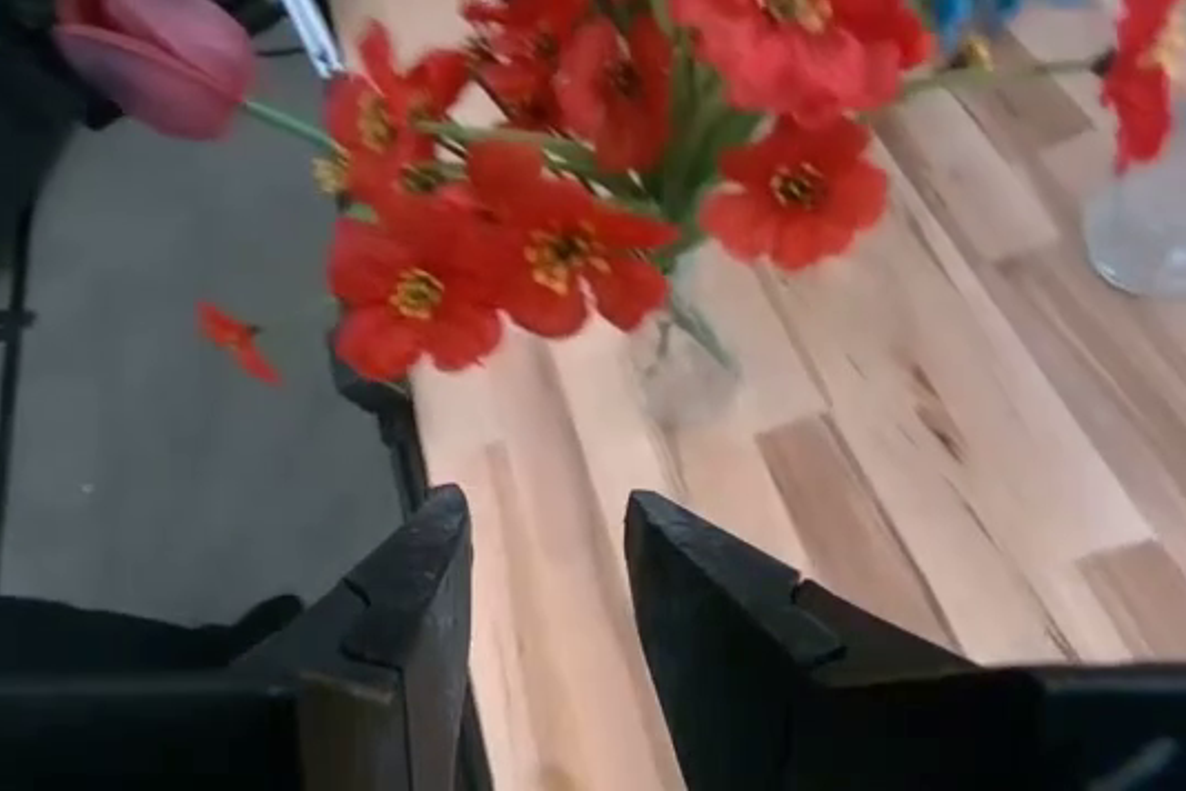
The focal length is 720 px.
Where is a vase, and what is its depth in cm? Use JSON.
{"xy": [1136, 214], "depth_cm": 31.6}
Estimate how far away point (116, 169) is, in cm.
217.1
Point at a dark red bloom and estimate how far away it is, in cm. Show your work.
Position in the image: (811, 194)
Endpoints: (761, 138), (832, 254)
Size in pixels = √((832 − 761)² + (254 − 138)²) = 136 px
True size ≈ 3.0 cm
Distance = focal length × true size ÷ size in pixels = 720 × 3.0 ÷ 136 = 15.9 cm
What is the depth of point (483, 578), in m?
0.403
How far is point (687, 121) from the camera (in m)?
0.183
